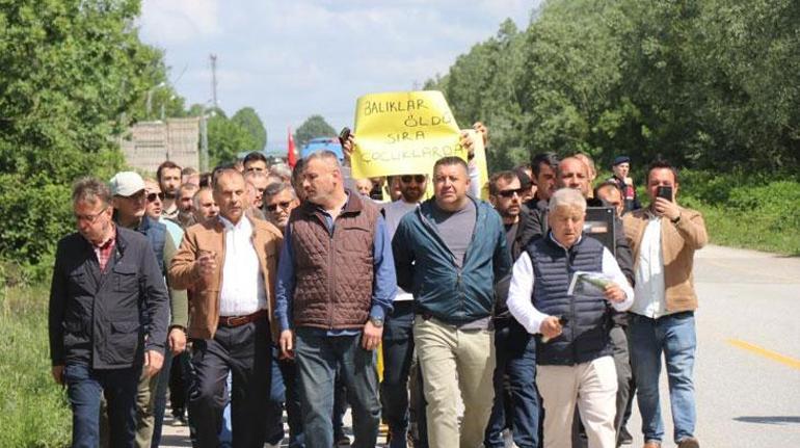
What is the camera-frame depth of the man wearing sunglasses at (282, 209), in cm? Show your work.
Opposite edges: (289, 183), (267, 221)
True span parallel to the image plane: about 30.1 cm
Apparent span = sqrt((289 - 267)^2 + (221 - 183)^2) = 44 px
Focal length: about 2240 px
Distance = focal length * true span / apparent span = 2240 * 30.1 / 44 = 1532.4 cm
